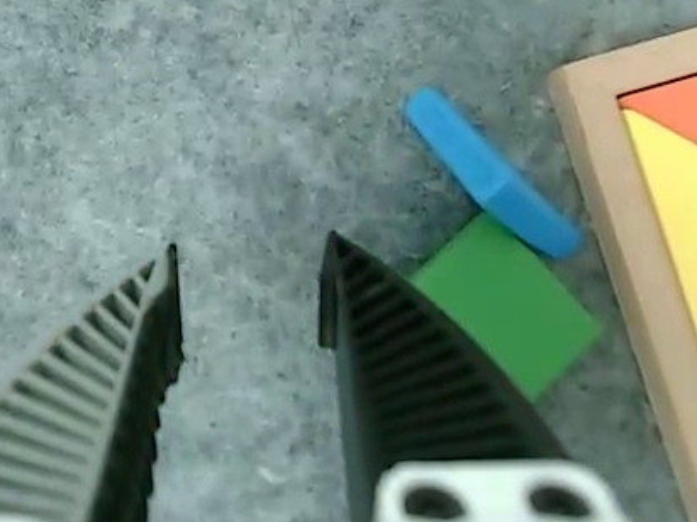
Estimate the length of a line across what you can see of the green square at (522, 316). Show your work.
Real span ≈ 3.6 cm
Edge pixels: (448, 243), (571, 365)
Span in the image = √((571 - 448)² + (365 - 243)²) = 173 px
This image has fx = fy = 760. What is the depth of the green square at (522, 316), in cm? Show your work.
Depth = focal length · real span / span in the image = 760 · 3.6 / 173 = 15.8 cm
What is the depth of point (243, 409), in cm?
17.0
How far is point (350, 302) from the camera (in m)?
0.115
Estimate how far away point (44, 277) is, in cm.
17.2
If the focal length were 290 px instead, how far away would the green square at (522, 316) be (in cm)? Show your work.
Depth = focal length · real span / span in the image = 290 · 3.6 / 173 = 6.0 cm
